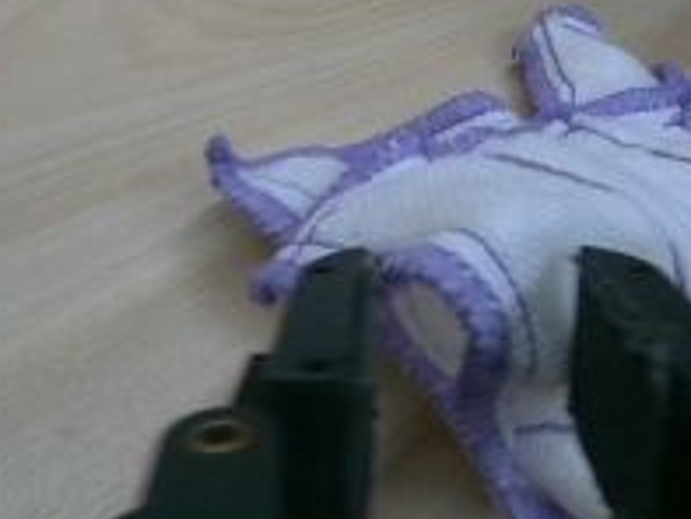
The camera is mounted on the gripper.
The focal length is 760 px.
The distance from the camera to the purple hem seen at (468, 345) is 10.0 centimeters.
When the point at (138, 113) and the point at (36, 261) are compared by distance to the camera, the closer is the point at (36, 261).
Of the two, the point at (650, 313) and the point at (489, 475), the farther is the point at (489, 475).
